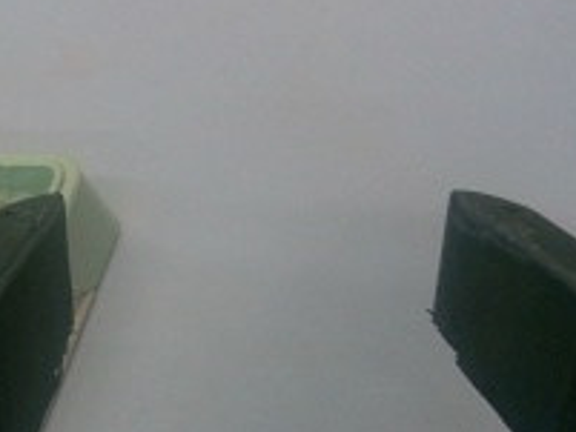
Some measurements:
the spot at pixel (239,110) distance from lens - 23 cm
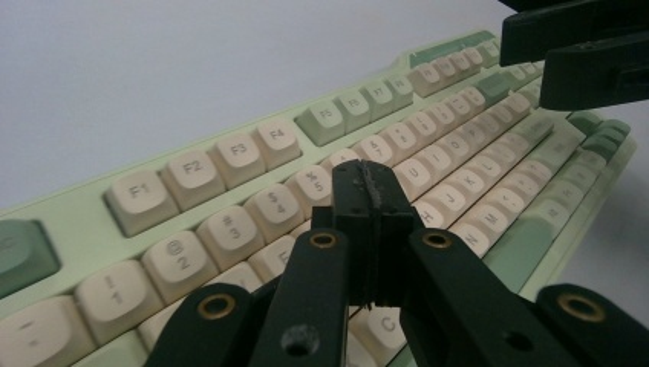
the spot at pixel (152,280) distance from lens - 10 cm
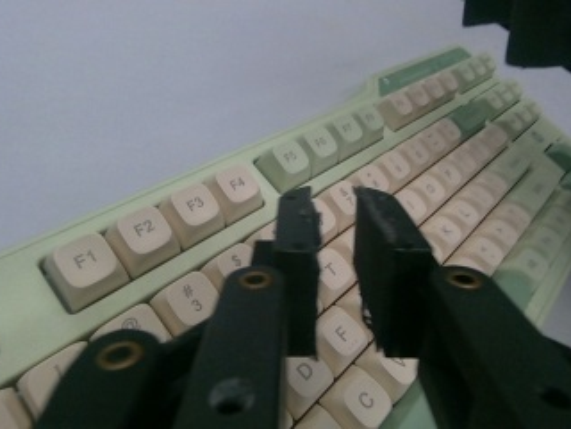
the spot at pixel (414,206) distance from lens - 17 cm
